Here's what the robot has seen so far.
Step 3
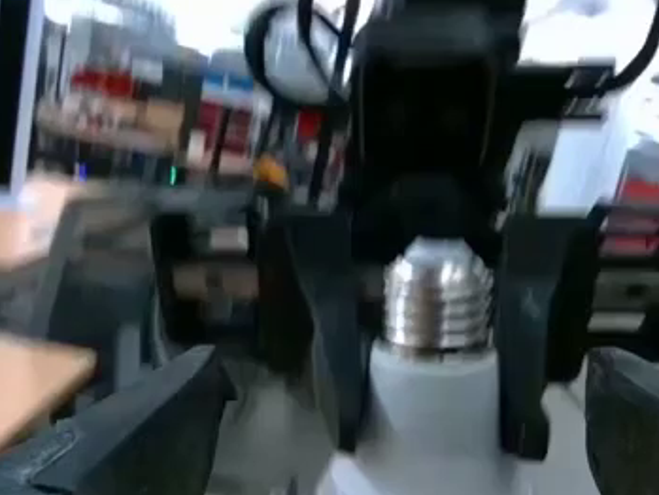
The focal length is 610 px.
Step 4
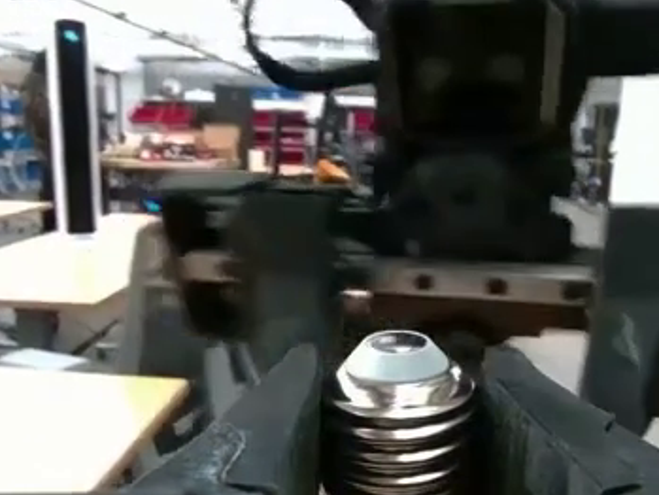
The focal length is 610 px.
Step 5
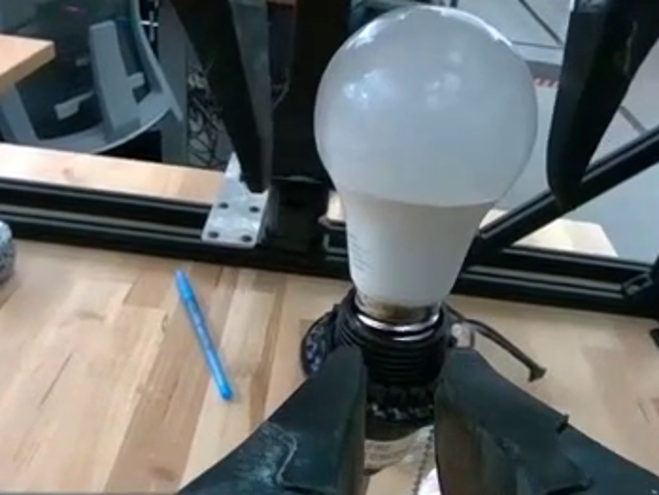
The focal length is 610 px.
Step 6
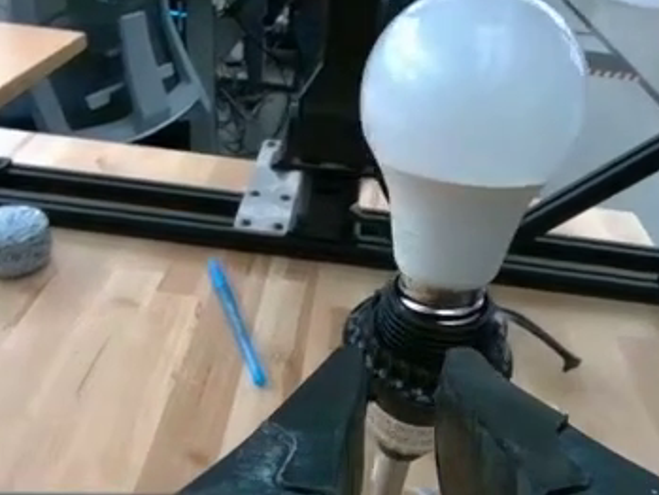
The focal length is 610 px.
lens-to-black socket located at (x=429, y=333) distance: 17 cm
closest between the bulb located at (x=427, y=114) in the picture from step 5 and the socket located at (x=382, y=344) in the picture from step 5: The bulb
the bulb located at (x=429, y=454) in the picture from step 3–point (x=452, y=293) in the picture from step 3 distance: 4 cm
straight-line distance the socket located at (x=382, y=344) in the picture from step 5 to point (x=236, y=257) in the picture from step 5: 40 cm
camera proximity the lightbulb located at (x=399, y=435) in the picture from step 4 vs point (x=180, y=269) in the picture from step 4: The lightbulb located at (x=399, y=435) in the picture from step 4
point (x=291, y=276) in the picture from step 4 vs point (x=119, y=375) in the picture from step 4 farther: Point (x=119, y=375) in the picture from step 4
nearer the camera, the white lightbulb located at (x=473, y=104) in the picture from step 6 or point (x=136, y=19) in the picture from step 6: The white lightbulb located at (x=473, y=104) in the picture from step 6
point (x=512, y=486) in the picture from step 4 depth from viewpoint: 8 cm
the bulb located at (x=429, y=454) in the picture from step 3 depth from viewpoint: 13 cm
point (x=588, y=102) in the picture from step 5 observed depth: 15 cm
